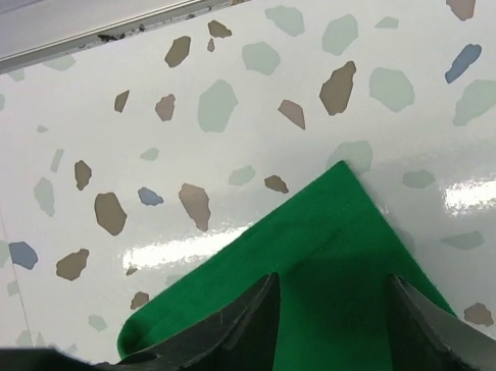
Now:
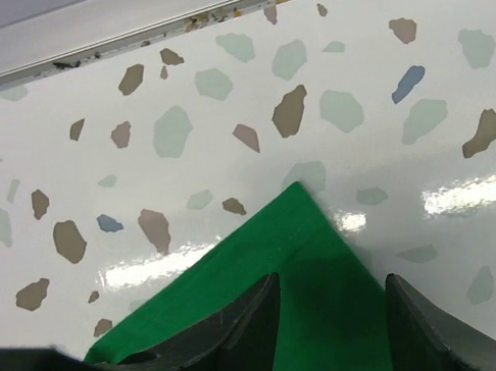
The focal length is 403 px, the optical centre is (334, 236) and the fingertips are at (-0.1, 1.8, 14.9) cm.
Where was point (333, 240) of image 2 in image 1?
[377, 222]
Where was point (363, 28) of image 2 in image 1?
[419, 3]
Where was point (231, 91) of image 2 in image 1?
[278, 65]
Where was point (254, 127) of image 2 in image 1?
[300, 104]
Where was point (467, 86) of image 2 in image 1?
out of view
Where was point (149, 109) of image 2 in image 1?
[194, 82]
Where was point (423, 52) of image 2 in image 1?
[480, 30]
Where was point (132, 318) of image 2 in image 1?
[168, 293]
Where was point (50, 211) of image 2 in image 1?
[92, 182]
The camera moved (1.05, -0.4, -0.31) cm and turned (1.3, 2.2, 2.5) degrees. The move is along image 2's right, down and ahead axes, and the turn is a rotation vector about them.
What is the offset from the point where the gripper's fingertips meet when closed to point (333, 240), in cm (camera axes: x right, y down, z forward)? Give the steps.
Match in image 1: (377, 222)
Lens distortion: small
With the camera's turn undone = (377, 222) rotated by (-1.3, -2.2, -2.5) degrees = (361, 230)
Shift in x = 361 - 333 = 28 px
Pixels from centre = 361 - 334 = 27 px
Depth = (focal length * move right - pixels from centre * move ahead) / shift = (403 * 1.05 - 27 * (-0.31)) / 28 = (423.15 - (-8.37)) / 28 = 431.52 / 28 = 15.4 cm
Right of the camera = (x - centre x) * depth / focal length = (333 - 334) * 15.4 / 403 = 0.0 cm
Down from the camera = (y - centre y) * depth / focal length = (240 - 236) * 15.4 / 403 = 0.2 cm
Offset = (right, down, depth) - fingertips = (0.0, 0.2, 15.4) - (-0.1, 1.8, 14.9) = (0.1, -1.6, 0.5) cm
Between the fingers? no
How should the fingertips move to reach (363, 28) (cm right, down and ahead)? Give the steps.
Match in image 1: (419, 3)
Lens distortion: small
With the camera's turn undone = (419, 3) rotated by (-1.3, -2.2, -2.5) degrees = (392, 13)
Shift in x = 392 - 363 = 29 px
Pixels from centre = 392 - 334 = 58 px
Depth = (focal length * move right - pixels from centre * move ahead) / shift = (403 * 1.05 - 58 * (-0.31)) / 29 = (423.15 - (-17.98)) / 29 = 441.13 / 29 = 15.2 cm
Right of the camera: about 1.1 cm
Down from the camera: about -8.0 cm
Offset = (right, down, depth) - fingertips = (1.1, -8.0, 15.2) - (-0.1, 1.8, 14.9) = (1.2, -9.8, 0.3) cm
Between the fingers? no
